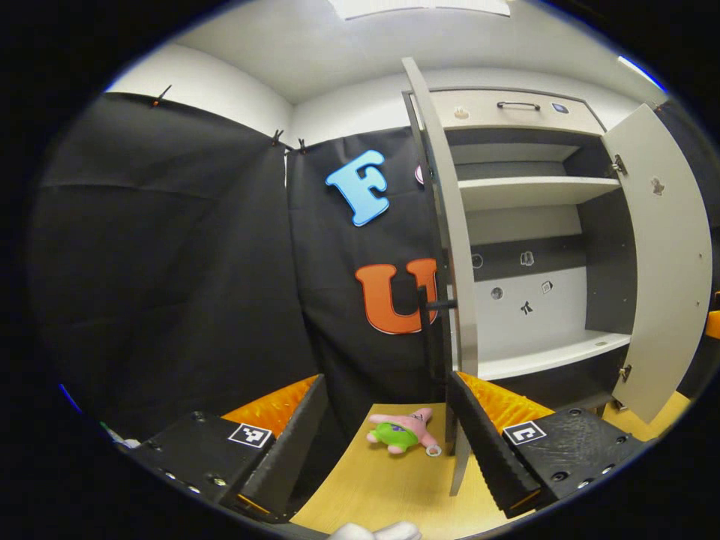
What distance separates point column 505, row 413 from the camera?
[A] 7.5 cm
[B] 3.6 cm
[C] 15.5 cm
[D] 32.1 cm
Answer:
A
Which is further off, point column 235, row 156 or point column 507, row 219?
[A] point column 507, row 219
[B] point column 235, row 156
Answer:
B
Measure point column 346, row 126 to point column 572, row 175, straight line.
[A] 68.9 cm
[B] 448.0 cm
[C] 240.1 cm
[D] 128.6 cm
Answer:
D
In this picture, how far from the camera is point column 572, row 175?
[A] 18.8 cm
[B] 44.5 cm
[C] 68.5 cm
[D] 29.0 cm
Answer:
B
Find the depth of point column 305, row 220.
[A] 49.0 cm
[B] 176.8 cm
[C] 25.8 cm
[D] 93.1 cm
Answer:
D
